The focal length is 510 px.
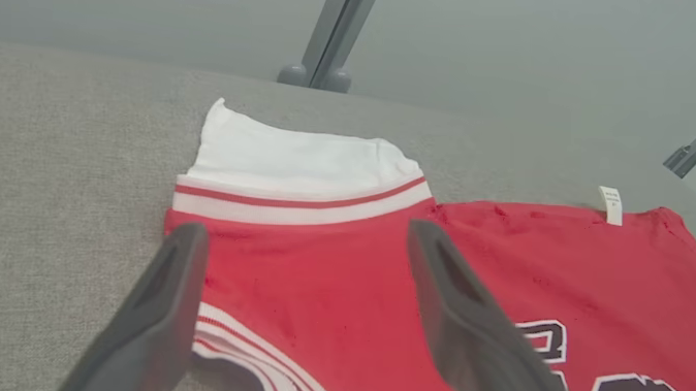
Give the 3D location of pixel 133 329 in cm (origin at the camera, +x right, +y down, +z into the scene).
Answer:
(-3.4, 2.1, 7.7)

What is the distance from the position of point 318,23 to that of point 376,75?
14.3 cm

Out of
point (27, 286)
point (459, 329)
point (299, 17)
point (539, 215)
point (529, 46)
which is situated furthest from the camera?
point (529, 46)

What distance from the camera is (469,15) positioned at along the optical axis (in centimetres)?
74.0

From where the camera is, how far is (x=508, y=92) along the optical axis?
877 millimetres

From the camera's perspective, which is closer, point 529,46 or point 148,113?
point 148,113

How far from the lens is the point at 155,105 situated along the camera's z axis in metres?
0.300

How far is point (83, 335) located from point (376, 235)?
144 mm

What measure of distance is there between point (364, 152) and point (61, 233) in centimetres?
17.4

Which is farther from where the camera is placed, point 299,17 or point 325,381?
point 299,17

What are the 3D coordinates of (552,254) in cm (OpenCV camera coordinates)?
(13.3, 3.8, 33.4)

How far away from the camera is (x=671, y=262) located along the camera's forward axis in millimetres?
386

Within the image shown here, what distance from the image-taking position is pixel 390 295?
0.802 feet

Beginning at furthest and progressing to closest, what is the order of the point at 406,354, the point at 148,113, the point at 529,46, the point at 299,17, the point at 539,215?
the point at 529,46
the point at 299,17
the point at 539,215
the point at 148,113
the point at 406,354

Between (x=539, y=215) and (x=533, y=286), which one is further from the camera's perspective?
(x=539, y=215)

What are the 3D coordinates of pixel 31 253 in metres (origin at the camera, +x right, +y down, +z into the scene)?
(-0.126, 0.023, 0.193)

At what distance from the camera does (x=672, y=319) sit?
34.3 centimetres

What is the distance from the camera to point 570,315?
294 mm

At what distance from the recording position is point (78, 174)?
0.232 metres

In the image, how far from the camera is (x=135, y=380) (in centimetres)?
7.1

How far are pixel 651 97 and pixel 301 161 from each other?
95.9cm

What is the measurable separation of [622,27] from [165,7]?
718 millimetres

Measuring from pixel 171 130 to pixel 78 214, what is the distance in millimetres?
87
